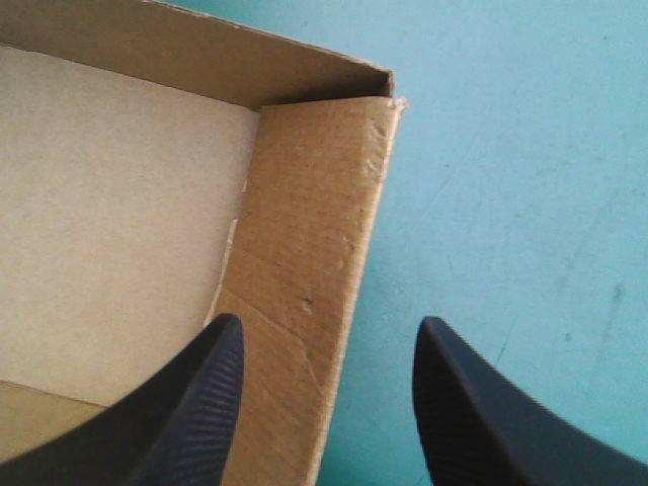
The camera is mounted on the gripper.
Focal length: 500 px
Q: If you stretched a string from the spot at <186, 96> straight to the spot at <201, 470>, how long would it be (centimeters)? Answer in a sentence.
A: The real-world distance between the spot at <186, 96> and the spot at <201, 470> is approximately 22.2 cm.
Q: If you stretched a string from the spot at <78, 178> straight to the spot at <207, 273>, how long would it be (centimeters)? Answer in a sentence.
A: The real-world distance between the spot at <78, 178> and the spot at <207, 273> is approximately 8.5 cm.
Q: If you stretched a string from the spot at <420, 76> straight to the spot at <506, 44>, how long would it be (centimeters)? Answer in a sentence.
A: The real-world distance between the spot at <420, 76> and the spot at <506, 44> is approximately 5.2 cm.
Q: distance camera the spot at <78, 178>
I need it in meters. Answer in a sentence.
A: The spot at <78, 178> is at a depth of 0.271 m.
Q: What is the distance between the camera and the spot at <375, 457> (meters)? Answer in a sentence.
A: The z-distance from the camera to the spot at <375, 457> is 0.275 m.
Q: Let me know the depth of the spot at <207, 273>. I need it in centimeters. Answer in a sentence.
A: From the viewpoint of this photo, the spot at <207, 273> is 27.2 cm away.
